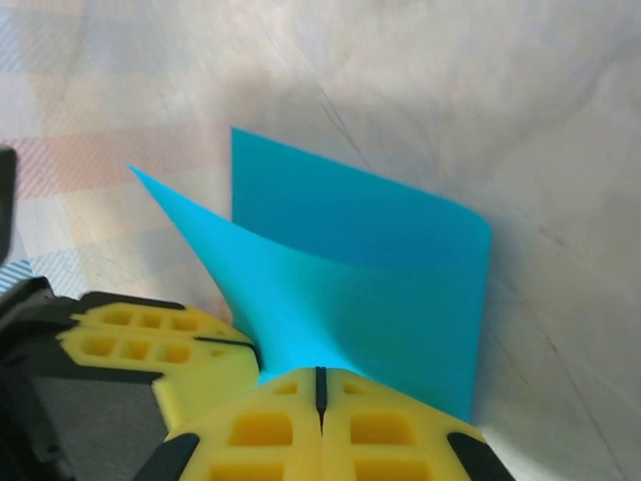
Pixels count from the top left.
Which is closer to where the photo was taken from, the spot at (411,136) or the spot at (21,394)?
The spot at (411,136).
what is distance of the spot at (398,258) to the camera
Approx. 89 mm.
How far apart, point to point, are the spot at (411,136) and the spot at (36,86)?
Approx. 302 mm.
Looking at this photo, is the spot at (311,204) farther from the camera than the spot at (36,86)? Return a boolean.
False
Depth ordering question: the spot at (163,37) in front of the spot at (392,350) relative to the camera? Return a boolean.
False
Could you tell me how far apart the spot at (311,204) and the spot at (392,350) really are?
Approx. 42 mm.
